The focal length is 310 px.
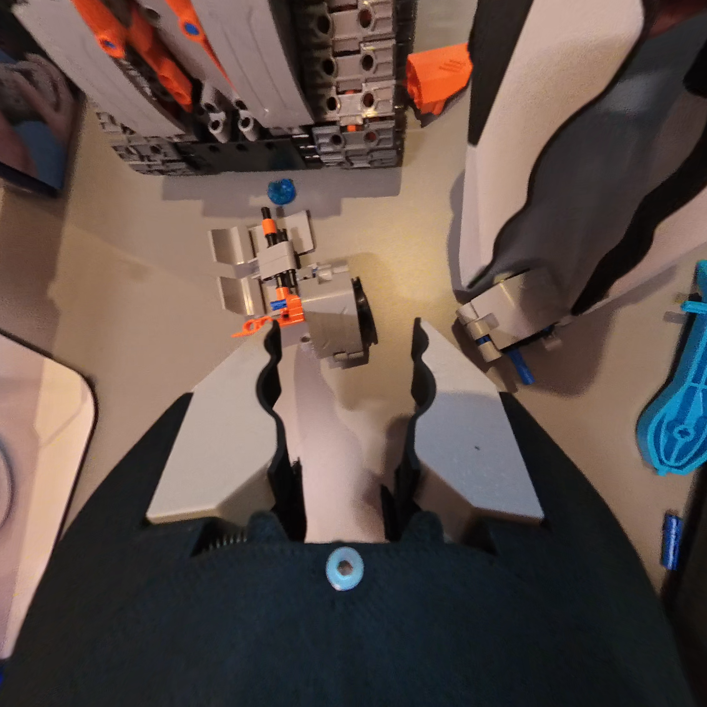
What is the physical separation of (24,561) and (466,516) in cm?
32.7

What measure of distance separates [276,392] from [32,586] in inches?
10.97

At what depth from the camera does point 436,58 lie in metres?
0.157

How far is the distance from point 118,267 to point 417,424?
0.233 m

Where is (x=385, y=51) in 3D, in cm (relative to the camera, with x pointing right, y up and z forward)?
(1.3, 11.8, 12.1)

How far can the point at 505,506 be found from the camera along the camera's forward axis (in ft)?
0.205

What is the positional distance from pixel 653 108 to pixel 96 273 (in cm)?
33.5

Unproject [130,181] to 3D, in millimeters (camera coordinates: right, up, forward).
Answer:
(-152, 117, 208)

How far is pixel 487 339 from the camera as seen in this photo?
13.5 centimetres

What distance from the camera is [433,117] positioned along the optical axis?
0.559 ft

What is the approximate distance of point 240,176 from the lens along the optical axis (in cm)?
19.3

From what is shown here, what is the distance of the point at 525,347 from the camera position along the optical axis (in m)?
0.162

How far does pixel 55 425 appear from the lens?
8.45 inches

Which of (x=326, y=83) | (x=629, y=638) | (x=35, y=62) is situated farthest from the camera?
(x=35, y=62)

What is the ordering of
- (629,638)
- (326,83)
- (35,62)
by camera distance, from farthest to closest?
1. (35,62)
2. (326,83)
3. (629,638)

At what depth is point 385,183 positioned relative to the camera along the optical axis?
0.576ft

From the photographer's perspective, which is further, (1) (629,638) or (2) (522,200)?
(2) (522,200)

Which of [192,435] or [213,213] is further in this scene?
[213,213]

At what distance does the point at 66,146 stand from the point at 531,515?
0.332m

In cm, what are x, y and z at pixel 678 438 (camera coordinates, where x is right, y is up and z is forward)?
(14.4, -3.8, 14.0)

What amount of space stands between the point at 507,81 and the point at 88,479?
12.09 inches

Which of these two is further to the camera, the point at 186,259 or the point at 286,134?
the point at 186,259

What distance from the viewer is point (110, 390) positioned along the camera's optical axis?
0.691 ft
